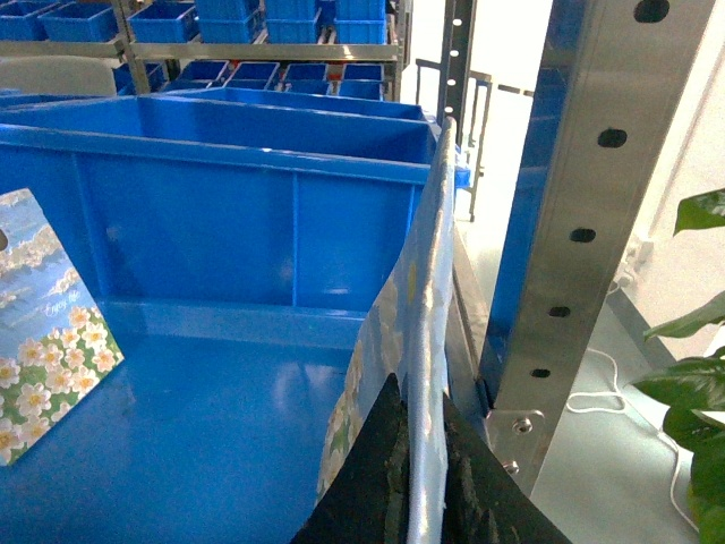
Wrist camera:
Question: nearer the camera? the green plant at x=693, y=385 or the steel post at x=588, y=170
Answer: The steel post is closer.

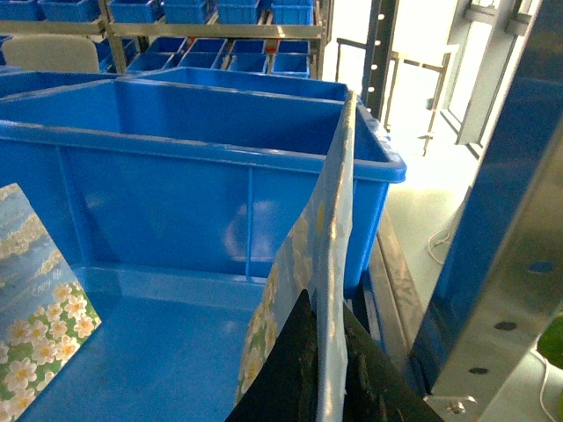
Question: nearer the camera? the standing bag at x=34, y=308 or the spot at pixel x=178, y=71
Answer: The standing bag at x=34, y=308 is closer.

